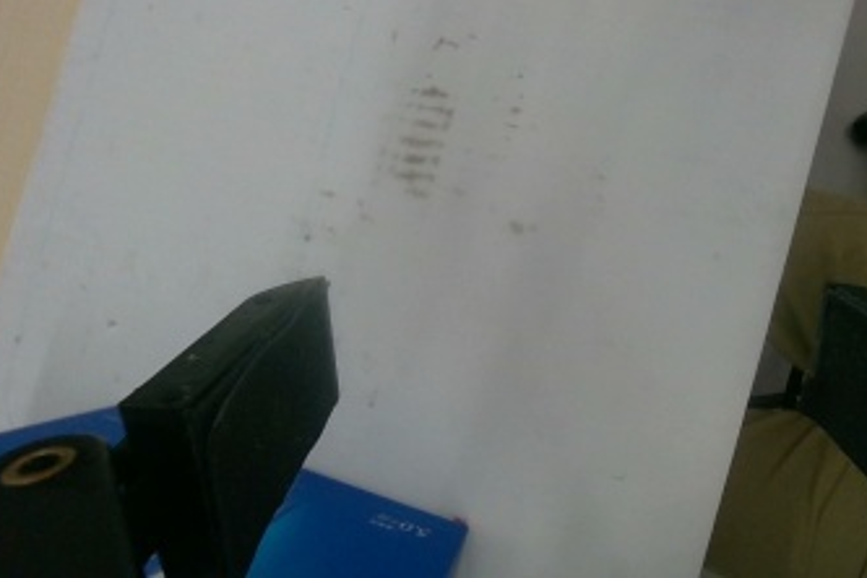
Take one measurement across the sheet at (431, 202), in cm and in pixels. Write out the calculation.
Actual span ≈ 50.1 cm
Opposite edges: (56, 101), (775, 296)
Span in pixels = √((775 − 56)² + (296 − 101)²) = 745 px
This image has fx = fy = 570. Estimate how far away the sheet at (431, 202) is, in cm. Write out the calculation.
Depth = focal length × actual span / span in pixels = 570 × 50.1 / 745 = 38.3 cm
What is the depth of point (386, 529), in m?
0.318
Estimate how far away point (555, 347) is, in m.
0.351
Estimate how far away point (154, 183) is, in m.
0.383
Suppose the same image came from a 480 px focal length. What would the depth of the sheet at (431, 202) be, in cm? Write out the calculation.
Depth = focal length × actual span / span in pixels = 480 × 50.1 / 745 = 32.3 cm
